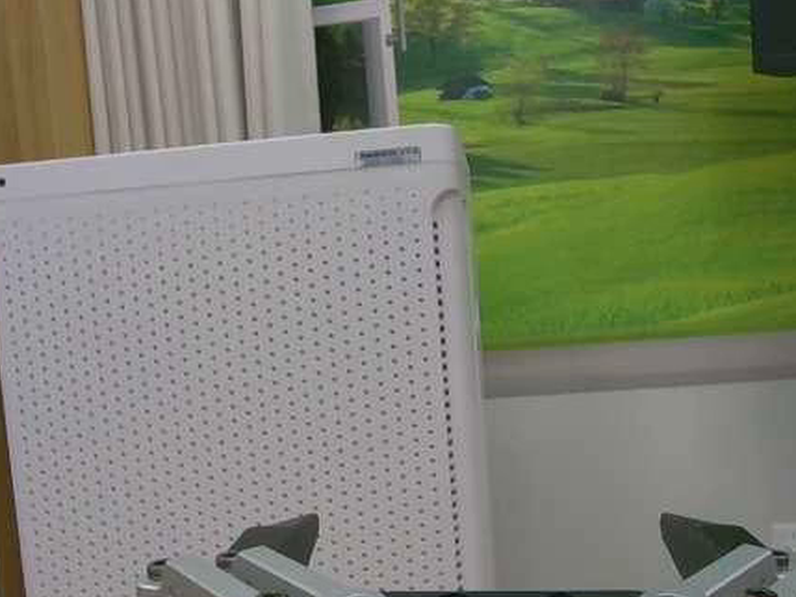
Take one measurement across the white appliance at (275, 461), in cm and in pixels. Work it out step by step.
True size ≈ 56.2 cm
Edges: (14, 487), (481, 442)
Size in the image = √((481 − 14)² + (487 − 442)²) = 469 px
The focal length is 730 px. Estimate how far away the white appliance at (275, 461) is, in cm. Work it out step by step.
Distance = focal length × true size ÷ size in the image = 730 × 56.2 ÷ 469 = 87.5 cm
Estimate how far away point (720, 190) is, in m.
1.25
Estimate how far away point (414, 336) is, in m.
0.80
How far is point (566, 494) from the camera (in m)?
1.33
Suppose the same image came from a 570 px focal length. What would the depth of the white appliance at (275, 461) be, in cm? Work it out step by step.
Distance = focal length × true size ÷ size in the image = 570 × 56.2 ÷ 469 = 68.3 cm
